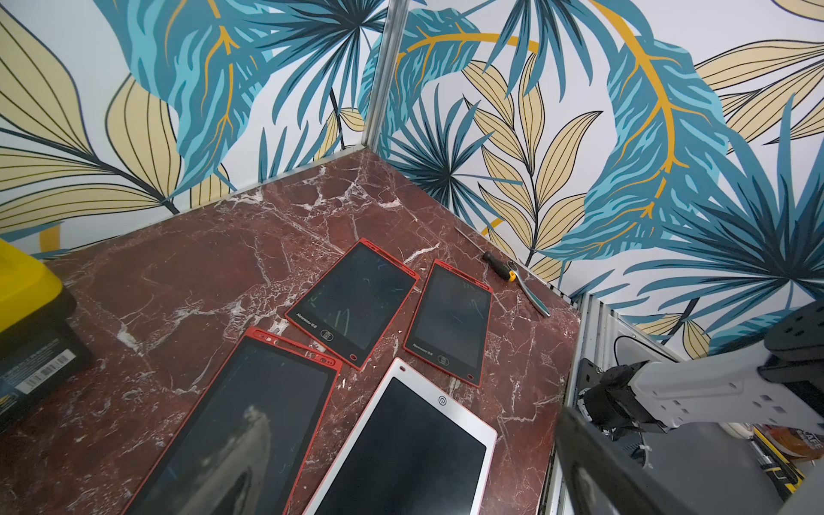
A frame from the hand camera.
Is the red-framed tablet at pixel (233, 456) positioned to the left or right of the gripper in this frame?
To center on the red-framed tablet at pixel (233, 456), the arm must translate left.
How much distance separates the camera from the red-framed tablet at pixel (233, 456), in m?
From the lens, the red-framed tablet at pixel (233, 456) is about 0.08 m away.
